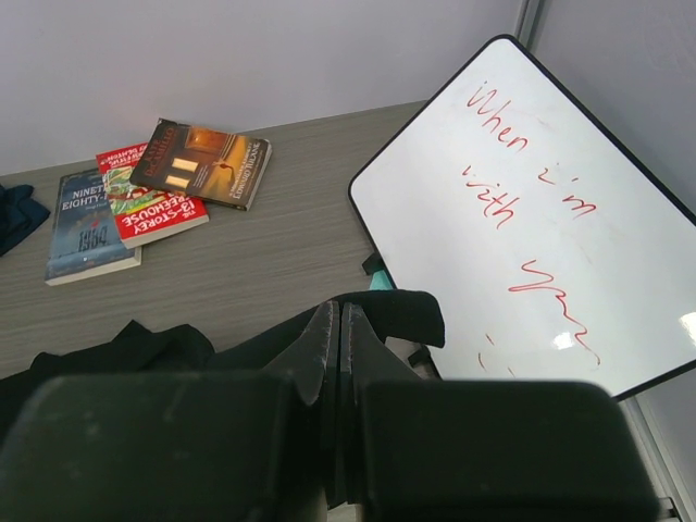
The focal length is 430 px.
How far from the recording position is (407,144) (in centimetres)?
58.3

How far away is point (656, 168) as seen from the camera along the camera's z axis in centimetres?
46.0

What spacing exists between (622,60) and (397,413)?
595 mm

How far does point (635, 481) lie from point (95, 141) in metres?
0.873

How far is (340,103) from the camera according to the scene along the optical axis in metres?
0.740

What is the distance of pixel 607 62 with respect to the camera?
1.663 ft

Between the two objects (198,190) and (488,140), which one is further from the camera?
(198,190)

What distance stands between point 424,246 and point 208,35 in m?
0.429

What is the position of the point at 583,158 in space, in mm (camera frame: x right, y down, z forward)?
(237, -104, 429)

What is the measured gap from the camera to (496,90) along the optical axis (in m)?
0.505

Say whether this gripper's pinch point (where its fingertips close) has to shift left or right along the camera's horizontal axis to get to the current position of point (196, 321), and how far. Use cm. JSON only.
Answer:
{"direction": "left", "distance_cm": 21.2}

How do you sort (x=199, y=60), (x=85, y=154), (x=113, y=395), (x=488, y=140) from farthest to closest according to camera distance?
(x=85, y=154) → (x=199, y=60) → (x=488, y=140) → (x=113, y=395)

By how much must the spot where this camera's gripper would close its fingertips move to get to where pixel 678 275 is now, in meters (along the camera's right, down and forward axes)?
(0.287, -0.005, 0.215)

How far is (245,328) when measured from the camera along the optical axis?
58.3 centimetres

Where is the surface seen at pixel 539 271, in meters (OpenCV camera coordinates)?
(0.198, 0.011, 0.440)

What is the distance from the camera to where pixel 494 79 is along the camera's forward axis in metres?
0.509

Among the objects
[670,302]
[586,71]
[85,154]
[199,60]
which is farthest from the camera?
[85,154]

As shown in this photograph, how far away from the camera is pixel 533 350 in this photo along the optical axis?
1.421ft

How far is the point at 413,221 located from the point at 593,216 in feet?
0.689

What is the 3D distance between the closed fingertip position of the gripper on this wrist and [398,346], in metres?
0.419

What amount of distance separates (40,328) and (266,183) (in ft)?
1.306

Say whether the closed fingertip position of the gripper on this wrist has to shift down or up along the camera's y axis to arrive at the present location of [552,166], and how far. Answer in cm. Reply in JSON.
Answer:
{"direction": "up", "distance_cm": 11.7}

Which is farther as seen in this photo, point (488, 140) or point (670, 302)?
point (488, 140)

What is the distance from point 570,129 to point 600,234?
0.117m

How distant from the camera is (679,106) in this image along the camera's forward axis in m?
0.416

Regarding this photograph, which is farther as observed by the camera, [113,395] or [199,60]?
[199,60]

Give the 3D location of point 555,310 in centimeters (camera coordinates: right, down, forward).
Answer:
(20.6, 5.0, 42.5)
